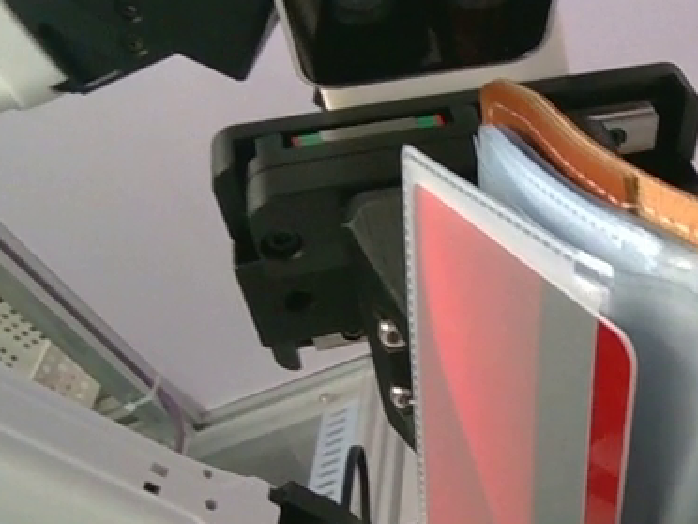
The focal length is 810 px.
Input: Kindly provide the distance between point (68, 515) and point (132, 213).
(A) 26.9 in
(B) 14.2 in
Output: B
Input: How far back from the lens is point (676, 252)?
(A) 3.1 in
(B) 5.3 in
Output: A
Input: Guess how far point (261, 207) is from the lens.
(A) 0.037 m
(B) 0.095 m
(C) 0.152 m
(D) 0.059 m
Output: C
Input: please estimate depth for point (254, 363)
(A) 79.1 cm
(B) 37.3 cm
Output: A
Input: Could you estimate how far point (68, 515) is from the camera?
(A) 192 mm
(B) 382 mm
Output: B
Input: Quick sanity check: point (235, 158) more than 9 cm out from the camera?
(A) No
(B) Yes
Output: B
